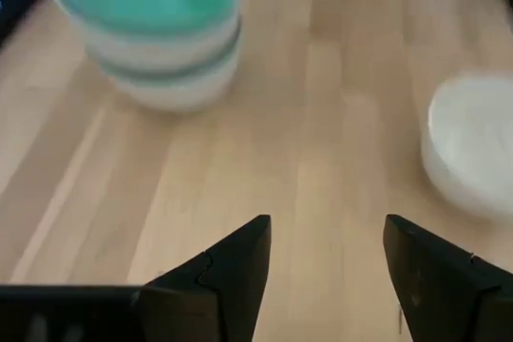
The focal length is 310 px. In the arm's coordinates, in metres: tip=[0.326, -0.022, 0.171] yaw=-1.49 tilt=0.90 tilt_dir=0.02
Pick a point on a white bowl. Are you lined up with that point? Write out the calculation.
White bowl: at (509, 157)
Spot straight below the gripper: (297, 305)
Offset right in the picture ≈ 0.222 m
Offset up in the picture ≈ 0.143 m
Picture right, in the arm's axes = (cos(yaw), sin(yaw)) = (cos(-1.49), sin(-1.49)) = (0.081, -0.997)
Picture up, in the arm's axes = (-sin(yaw), cos(yaw)) = (0.997, 0.081)
Move = offset right × picture right + offset up × picture up = 0.222 × (0.081, -0.997) + 0.143 × (0.997, 0.081) = (0.161, -0.210) m
Target = tip + move = (0.326, -0.022) + (0.161, -0.210) = (0.487, -0.232) m
Distance to move = √(0.161² + (-0.210)²) = 0.265 m
Lined up (within 0.02 m)? 0.265 ≥ 0.02, so no
